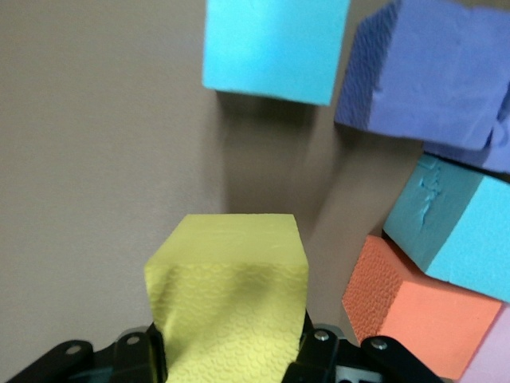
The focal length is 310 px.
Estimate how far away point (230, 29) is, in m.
0.130
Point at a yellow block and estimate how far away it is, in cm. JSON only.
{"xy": [227, 278], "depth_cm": 10.9}
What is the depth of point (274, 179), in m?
0.214
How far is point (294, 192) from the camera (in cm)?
21.7
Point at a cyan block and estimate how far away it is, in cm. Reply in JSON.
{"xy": [269, 48], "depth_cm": 13.2}
